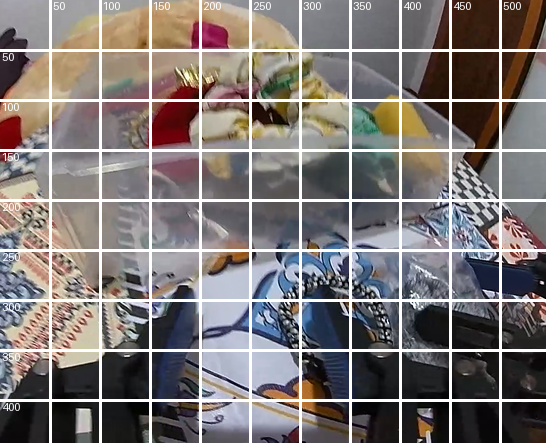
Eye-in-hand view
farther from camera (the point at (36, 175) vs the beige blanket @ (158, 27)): the beige blanket @ (158, 27)
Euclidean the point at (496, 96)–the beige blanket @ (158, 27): 73.7 inches
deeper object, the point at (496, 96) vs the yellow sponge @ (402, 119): the point at (496, 96)
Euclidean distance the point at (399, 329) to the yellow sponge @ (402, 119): 5.8 inches
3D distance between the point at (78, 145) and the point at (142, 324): 3.8 inches
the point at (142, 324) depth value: 5.0 inches
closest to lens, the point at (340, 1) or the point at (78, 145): the point at (78, 145)
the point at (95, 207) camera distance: 4.1 inches
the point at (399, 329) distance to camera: 5.4 inches
